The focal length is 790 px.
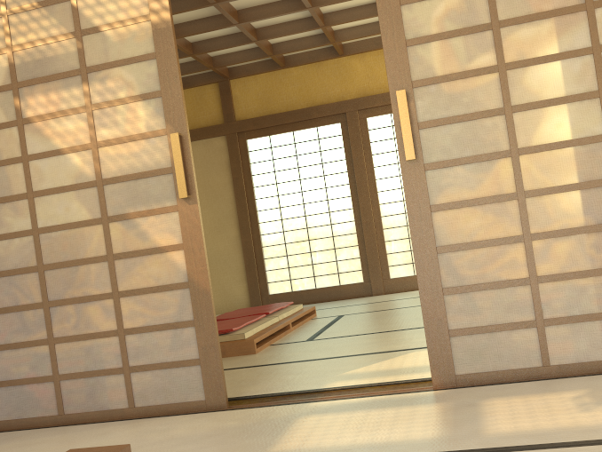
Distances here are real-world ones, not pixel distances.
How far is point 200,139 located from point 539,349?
23.3 ft

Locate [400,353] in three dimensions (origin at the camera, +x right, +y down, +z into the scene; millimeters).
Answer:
(566, 734, 4531)

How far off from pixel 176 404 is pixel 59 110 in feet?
4.97

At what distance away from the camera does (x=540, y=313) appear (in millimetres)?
3331

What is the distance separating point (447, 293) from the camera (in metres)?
3.41

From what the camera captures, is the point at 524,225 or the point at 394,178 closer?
the point at 524,225

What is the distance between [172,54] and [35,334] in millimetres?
1508

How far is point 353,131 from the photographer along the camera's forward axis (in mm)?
9491

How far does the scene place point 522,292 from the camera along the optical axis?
11.0 feet

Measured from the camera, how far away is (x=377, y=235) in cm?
948

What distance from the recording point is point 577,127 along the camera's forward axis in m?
3.31

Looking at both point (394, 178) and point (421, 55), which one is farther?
point (394, 178)

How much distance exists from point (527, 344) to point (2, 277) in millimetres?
2488

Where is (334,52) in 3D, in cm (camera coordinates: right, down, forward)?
(39, -207, 952)

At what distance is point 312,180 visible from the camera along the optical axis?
9.66 meters

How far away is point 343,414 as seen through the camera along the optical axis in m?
3.13

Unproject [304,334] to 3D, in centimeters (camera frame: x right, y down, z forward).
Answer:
(2, 86, 627)

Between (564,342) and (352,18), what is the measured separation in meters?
5.46

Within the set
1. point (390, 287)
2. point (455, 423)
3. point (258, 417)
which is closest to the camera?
point (455, 423)

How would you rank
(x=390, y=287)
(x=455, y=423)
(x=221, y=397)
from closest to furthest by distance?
(x=455, y=423) < (x=221, y=397) < (x=390, y=287)

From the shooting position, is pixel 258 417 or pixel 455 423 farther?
pixel 258 417

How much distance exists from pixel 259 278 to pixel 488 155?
6.58m

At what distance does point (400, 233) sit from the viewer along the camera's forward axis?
945 cm
